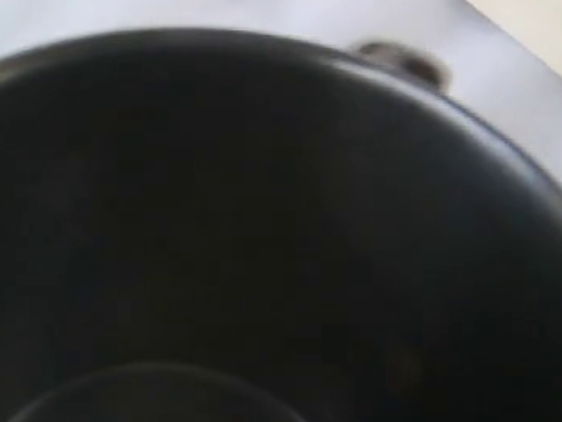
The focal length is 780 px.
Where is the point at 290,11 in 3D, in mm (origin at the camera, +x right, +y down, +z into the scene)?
(7, -147, 578)

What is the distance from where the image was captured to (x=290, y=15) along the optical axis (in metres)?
0.578

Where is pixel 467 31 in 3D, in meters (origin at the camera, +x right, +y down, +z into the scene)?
(0.133, -0.130, 0.583)

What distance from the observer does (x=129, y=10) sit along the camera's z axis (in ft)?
1.874

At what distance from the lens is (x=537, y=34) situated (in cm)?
55.7

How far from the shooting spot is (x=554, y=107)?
0.579 metres

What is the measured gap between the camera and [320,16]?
1.901 ft

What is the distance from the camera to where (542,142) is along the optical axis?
57.6cm

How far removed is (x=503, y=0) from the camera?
0.551 metres

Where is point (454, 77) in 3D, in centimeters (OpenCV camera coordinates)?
(12.3, -9.6, 57.9)

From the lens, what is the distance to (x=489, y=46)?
0.582m

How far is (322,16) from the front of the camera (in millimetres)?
579
